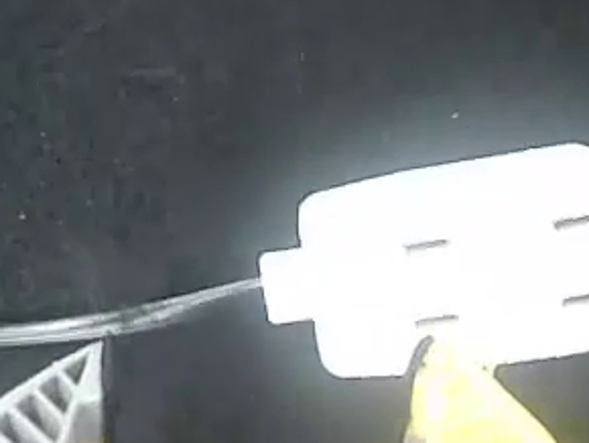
Q: Work out how far point (135, 196) is from the camera's viewpoint.
A: It's about 159 millimetres away.
Q: From this vantage point, how far off is point (346, 419)?
A: Depth: 166 millimetres.
Q: Guess how far point (181, 102) is from the lens.
A: Approximately 157 millimetres.
Q: From where this photo was taken, how far away is point (220, 112)?
A: Looks like 158 millimetres.
